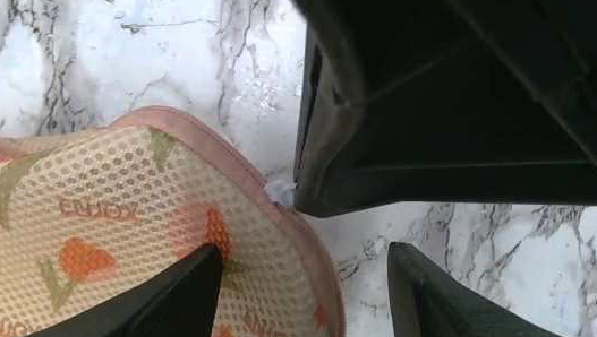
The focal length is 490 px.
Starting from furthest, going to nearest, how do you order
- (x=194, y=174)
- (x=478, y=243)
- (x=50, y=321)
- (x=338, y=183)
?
(x=478, y=243) → (x=50, y=321) → (x=194, y=174) → (x=338, y=183)

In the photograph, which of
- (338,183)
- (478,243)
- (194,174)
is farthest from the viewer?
(478,243)

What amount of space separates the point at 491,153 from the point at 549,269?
16.4 cm

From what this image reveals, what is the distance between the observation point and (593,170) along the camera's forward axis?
9.0 cm

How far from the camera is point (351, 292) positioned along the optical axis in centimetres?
22.1

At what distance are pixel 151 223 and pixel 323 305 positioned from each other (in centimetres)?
5.5

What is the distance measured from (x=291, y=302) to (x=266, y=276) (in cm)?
1.0

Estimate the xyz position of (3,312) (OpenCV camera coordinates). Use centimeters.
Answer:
(-9.9, 4.9, 16.8)

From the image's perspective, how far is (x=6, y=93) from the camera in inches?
9.18

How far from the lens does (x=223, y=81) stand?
0.231 m

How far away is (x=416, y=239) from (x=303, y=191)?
116 mm

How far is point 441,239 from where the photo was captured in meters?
0.222

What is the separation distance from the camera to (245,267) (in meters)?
0.140

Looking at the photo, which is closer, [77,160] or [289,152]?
[77,160]

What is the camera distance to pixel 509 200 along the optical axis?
105 mm

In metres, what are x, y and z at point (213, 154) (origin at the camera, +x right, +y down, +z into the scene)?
(-0.024, -0.004, 0.140)

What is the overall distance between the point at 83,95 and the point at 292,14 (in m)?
0.104

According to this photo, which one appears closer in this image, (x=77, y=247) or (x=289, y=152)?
(x=77, y=247)

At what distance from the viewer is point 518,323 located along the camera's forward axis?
8.2cm

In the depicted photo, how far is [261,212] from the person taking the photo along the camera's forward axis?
13.4 cm

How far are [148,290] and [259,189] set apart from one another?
45 mm

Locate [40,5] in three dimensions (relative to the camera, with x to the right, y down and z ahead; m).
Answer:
(-0.119, -0.075, 0.237)

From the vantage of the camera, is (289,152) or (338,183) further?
(289,152)
